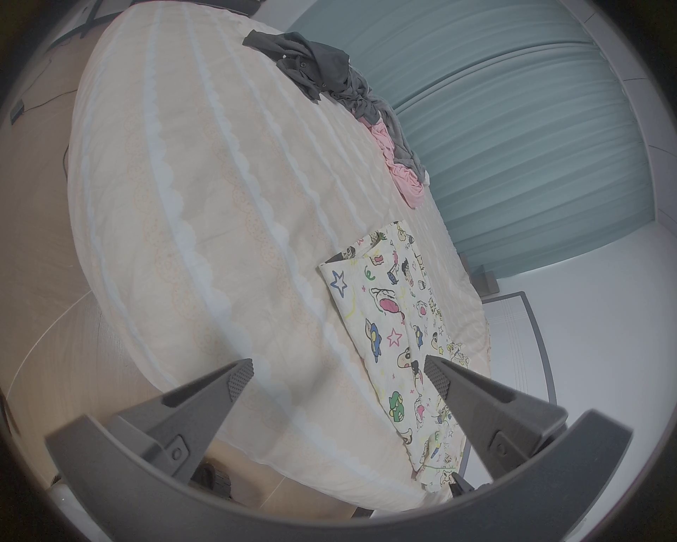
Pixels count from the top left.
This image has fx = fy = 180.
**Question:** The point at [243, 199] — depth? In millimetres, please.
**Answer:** 148 mm

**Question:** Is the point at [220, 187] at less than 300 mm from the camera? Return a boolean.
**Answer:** true

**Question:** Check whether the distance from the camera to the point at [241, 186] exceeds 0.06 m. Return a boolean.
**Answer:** true

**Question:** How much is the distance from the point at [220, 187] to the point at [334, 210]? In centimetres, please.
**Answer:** 15.0 cm

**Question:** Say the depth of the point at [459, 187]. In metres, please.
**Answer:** 1.214 m

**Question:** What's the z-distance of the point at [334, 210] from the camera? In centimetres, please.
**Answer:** 24.6 cm

